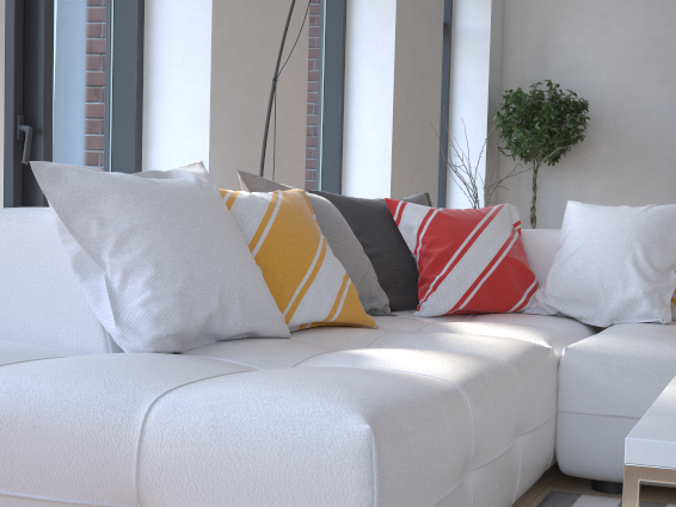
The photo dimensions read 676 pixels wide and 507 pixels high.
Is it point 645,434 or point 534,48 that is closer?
point 645,434

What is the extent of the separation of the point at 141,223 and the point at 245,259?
276 millimetres

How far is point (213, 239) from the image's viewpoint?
7.95 ft

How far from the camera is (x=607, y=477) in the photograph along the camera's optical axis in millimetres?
2768

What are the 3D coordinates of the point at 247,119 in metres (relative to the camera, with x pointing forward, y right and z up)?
(5.04, -0.42, 0.62)

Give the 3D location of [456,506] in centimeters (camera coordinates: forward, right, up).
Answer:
(192, 22, -47)

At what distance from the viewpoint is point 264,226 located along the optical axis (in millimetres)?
2751

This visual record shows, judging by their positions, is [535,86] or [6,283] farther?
[535,86]

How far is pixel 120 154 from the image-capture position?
4838 millimetres

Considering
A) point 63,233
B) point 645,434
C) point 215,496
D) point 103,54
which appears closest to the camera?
point 645,434

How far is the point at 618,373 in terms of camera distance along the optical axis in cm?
273

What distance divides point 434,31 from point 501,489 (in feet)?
18.7

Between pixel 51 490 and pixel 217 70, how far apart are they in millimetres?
3227

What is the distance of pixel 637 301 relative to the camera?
129 inches

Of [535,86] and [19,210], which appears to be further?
[535,86]

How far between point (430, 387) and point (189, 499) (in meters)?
0.51

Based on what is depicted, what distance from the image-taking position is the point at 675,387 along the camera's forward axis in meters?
1.77

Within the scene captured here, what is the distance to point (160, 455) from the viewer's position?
1.70 metres

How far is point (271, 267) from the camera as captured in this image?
106 inches

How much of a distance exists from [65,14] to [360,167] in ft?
8.97

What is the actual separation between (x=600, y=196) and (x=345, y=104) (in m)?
3.05

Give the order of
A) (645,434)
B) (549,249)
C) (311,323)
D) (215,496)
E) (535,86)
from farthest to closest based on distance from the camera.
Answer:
(535,86)
(549,249)
(311,323)
(215,496)
(645,434)

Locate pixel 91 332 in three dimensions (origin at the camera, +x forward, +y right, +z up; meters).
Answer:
(2.38, -0.54, -0.18)
